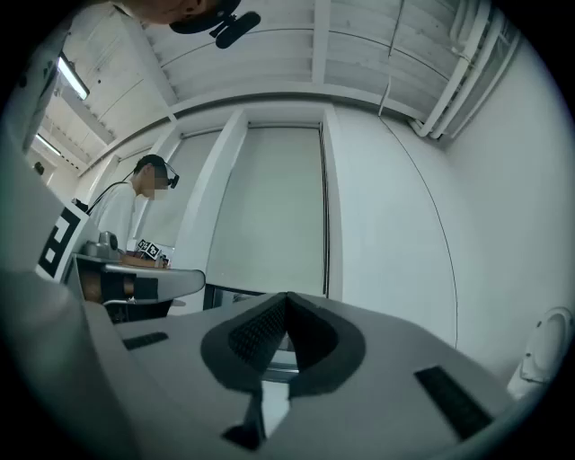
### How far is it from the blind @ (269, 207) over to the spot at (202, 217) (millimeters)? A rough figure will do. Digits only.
412

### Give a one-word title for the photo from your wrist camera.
Workshop

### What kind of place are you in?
I'm in a bright indoor room with white walls, tall covered windows and exposed beams and pipes overhead.

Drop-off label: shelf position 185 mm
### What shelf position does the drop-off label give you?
The label gives a shelf position of 185 mm.

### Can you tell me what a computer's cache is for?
A cache keeps recently or frequently used data close at hand so the computer can get to it faster.

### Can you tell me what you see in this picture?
A wide fisheye view shows a dark gripper in front of a pale room, with a person in a cap and head-mounted gear working at the left and part of another head at the top.

